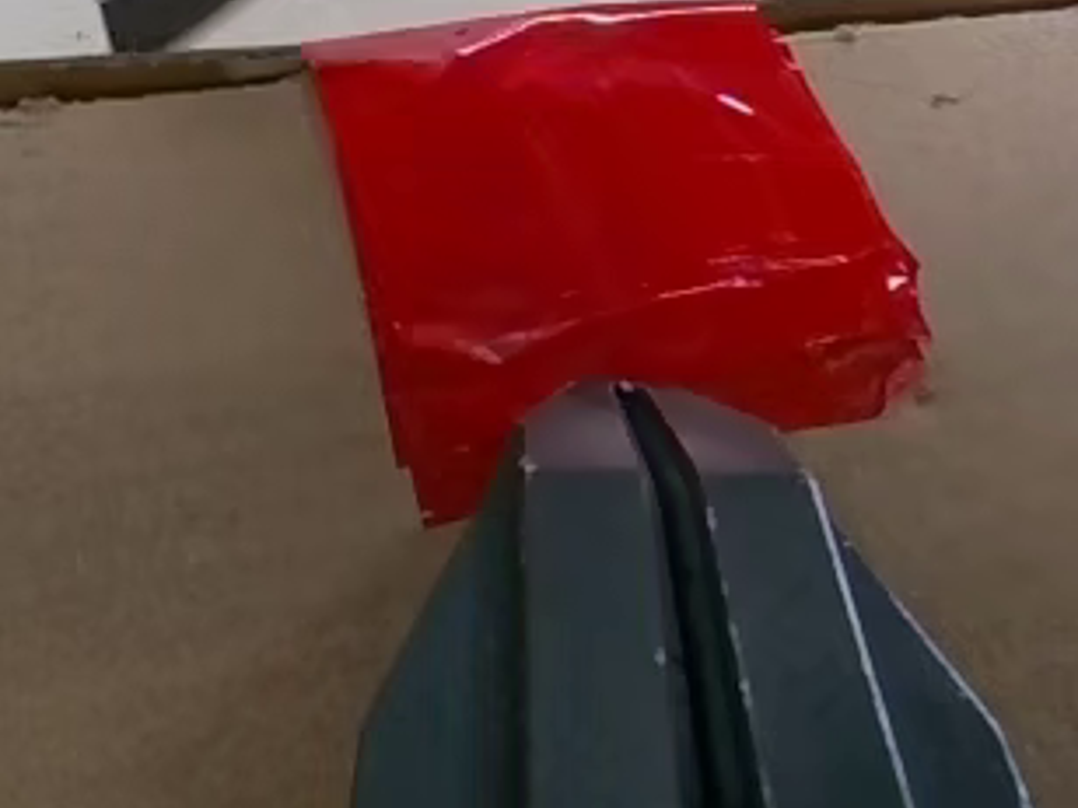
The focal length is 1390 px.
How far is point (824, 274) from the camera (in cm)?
11.4
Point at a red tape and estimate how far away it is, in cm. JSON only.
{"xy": [614, 239], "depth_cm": 11.2}
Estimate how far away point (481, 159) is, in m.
0.118
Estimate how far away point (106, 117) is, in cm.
11.9
